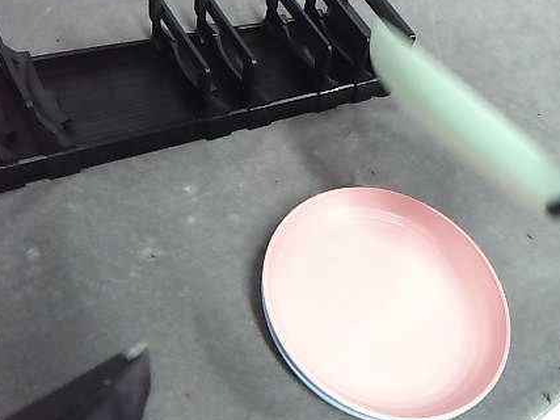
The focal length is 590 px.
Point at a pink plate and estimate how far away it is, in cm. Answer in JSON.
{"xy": [384, 301], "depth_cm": 48.7}
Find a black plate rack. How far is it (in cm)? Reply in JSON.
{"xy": [21, 120], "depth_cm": 46.5}
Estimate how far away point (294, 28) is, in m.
0.59
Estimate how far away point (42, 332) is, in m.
0.40
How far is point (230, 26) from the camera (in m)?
0.52
